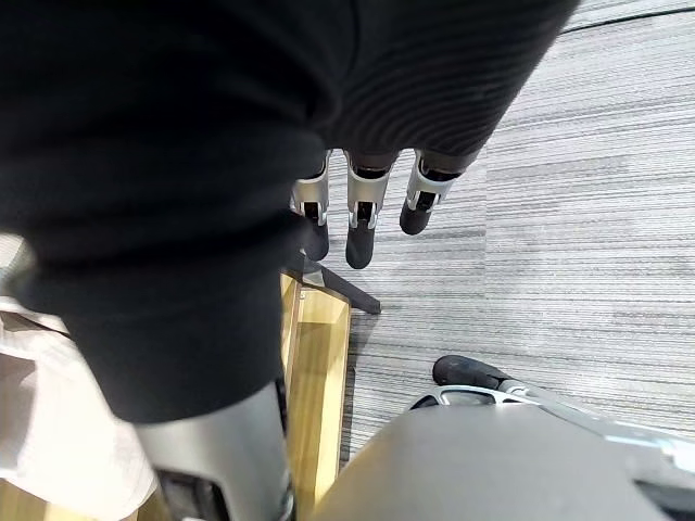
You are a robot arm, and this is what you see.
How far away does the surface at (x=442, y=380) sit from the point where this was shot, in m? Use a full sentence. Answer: The range from the camera to the surface at (x=442, y=380) is 0.500 m.
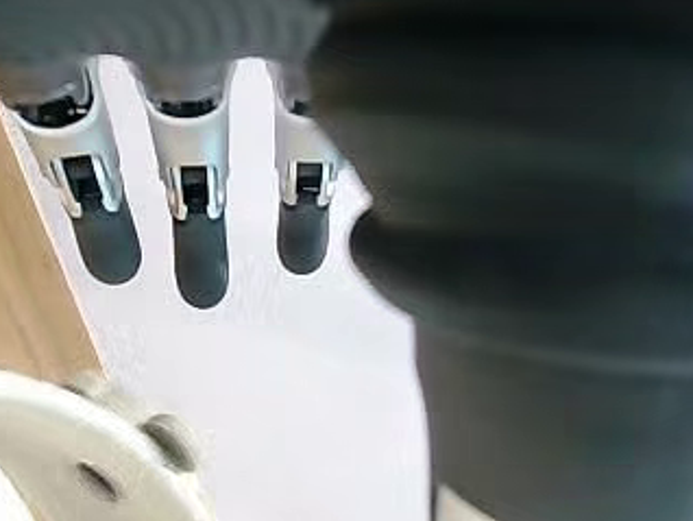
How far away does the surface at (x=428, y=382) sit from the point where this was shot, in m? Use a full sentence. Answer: The range from the camera to the surface at (x=428, y=382) is 0.056 m.
